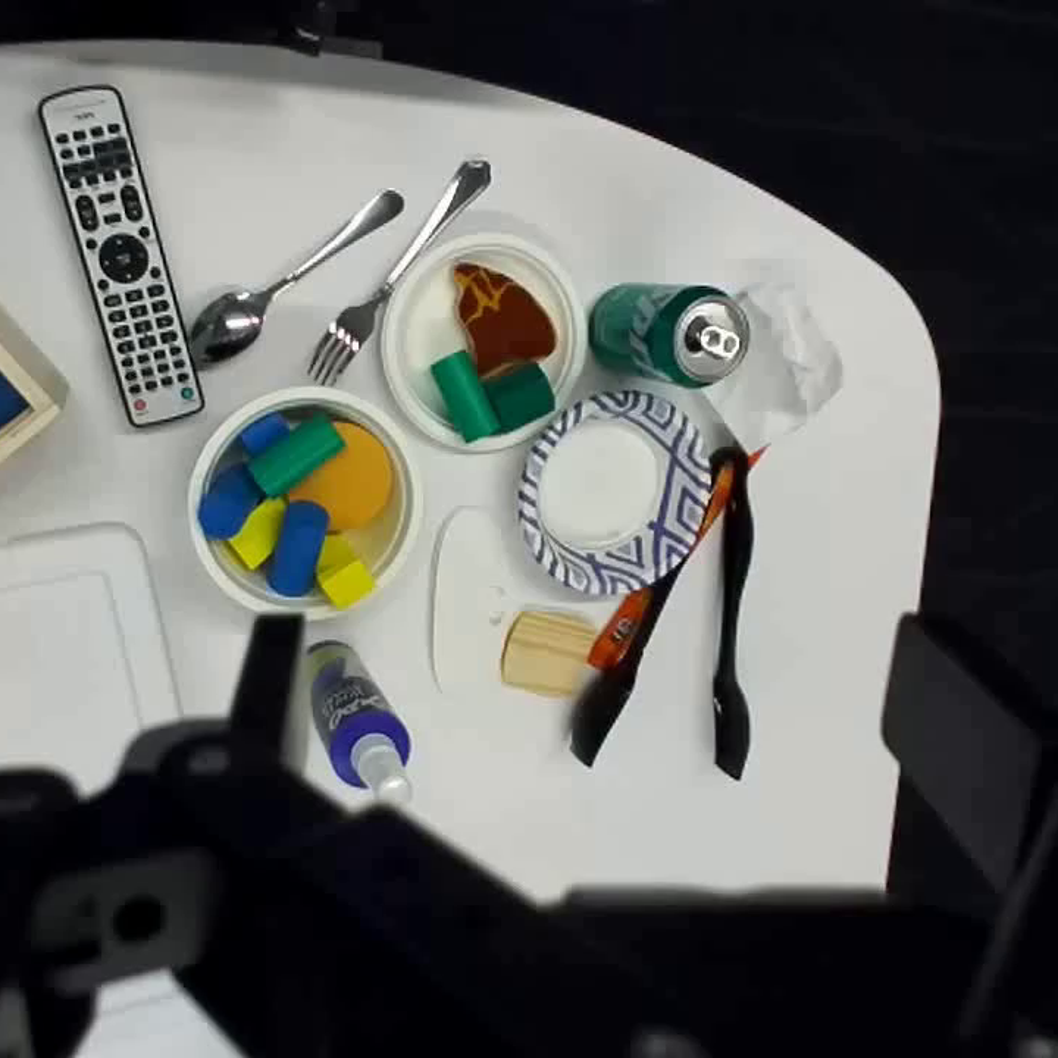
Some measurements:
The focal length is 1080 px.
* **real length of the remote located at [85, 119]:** 20.5 cm
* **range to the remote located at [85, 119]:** 65.0 cm
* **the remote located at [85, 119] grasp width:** 5.0 cm
